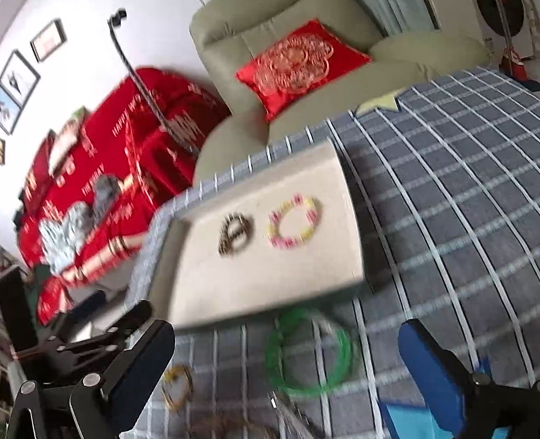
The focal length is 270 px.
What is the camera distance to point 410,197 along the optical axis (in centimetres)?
23.9

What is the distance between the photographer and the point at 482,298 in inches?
5.67

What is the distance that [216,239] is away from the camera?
37.1 centimetres

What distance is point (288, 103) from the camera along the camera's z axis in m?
0.795

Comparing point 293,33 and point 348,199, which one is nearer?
point 348,199

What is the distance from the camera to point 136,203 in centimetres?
107.4

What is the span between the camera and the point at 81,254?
4.212 feet

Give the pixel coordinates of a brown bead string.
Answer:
(245, 438)

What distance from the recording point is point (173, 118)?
108.1cm

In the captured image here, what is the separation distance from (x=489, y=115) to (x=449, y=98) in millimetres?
76

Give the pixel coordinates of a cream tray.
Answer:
(344, 195)

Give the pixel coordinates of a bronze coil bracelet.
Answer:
(235,231)

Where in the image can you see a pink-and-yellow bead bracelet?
(294, 222)

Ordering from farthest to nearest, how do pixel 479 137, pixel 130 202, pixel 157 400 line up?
pixel 130 202 > pixel 157 400 > pixel 479 137

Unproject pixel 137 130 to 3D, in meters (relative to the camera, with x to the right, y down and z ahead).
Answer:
(-0.551, -0.382, 0.970)

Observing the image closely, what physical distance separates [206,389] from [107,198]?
58.94 inches

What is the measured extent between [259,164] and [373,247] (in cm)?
27.6

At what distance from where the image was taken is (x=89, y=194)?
156.2 centimetres

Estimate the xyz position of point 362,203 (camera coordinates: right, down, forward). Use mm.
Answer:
(97, -18, 270)

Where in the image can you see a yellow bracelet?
(177,385)

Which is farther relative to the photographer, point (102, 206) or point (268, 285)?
point (102, 206)

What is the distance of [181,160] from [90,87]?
1307 millimetres

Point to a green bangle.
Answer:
[310,360]
